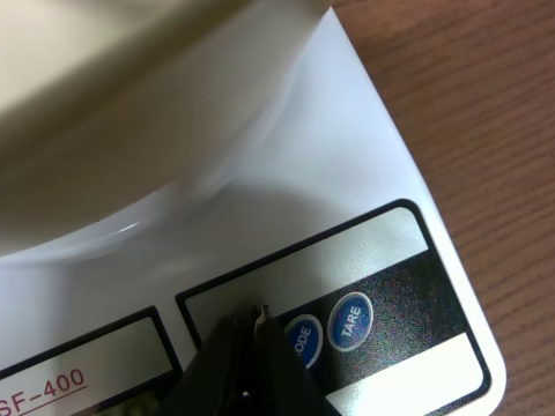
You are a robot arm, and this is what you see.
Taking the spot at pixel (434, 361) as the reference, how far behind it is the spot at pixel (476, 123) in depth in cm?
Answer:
2.8 cm
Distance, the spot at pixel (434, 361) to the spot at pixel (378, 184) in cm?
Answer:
4.9 cm
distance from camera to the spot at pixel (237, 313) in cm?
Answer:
9.6 cm
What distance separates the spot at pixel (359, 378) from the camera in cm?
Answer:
9.8 cm
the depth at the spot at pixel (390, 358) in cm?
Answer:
10.0 cm
